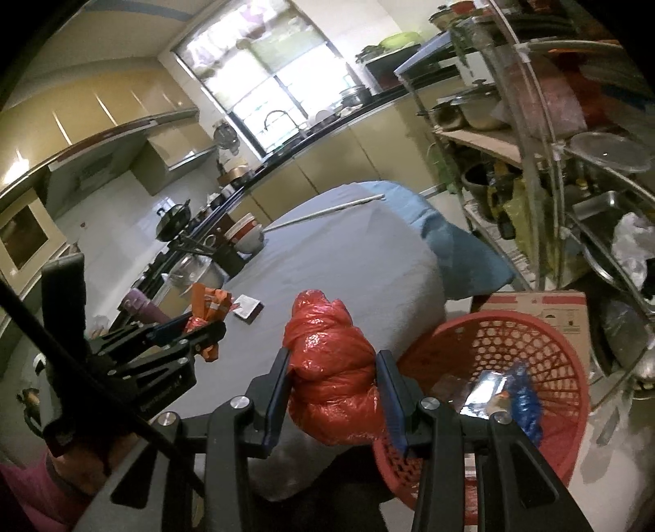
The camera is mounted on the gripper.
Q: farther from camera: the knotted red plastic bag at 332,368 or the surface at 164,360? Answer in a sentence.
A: Of the pair the knotted red plastic bag at 332,368 and the surface at 164,360, the one farther out is the surface at 164,360.
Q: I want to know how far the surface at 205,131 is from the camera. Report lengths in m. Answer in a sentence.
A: The distance from the camera to the surface at 205,131 is 1.785 m.
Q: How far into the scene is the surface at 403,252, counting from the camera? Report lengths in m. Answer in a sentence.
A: The distance between the lens and the surface at 403,252 is 0.335 m.
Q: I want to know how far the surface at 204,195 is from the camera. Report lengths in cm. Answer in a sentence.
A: In camera coordinates, the surface at 204,195 has a depth of 197.8 cm.
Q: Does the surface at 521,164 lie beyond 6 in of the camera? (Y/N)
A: Y.
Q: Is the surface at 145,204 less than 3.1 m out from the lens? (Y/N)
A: Y.
